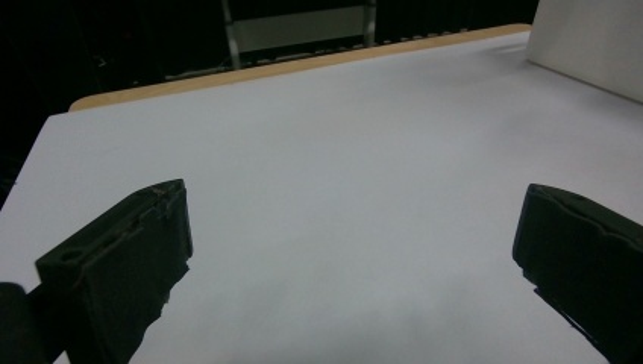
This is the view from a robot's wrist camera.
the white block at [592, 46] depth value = 14.1 in
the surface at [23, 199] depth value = 9.8 in
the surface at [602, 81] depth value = 14.1 in
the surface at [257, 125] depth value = 12.8 in
